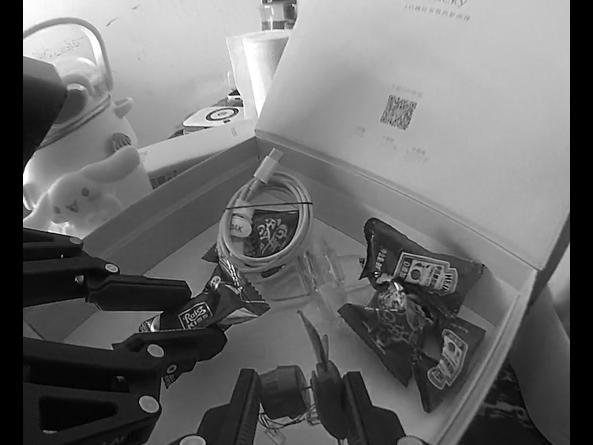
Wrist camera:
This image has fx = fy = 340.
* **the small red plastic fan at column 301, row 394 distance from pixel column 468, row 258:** 4.9 inches
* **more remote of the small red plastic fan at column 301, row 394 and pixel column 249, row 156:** Pixel column 249, row 156
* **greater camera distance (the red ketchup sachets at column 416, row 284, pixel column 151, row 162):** Pixel column 151, row 162
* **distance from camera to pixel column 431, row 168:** 7.0 inches
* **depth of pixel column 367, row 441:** 2.8 inches
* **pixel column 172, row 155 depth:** 12.4 inches
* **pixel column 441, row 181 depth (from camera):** 6.8 inches
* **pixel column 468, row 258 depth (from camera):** 6.7 inches
